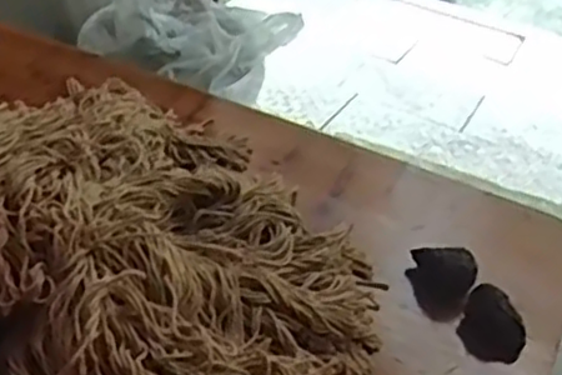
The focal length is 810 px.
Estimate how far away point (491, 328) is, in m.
0.49
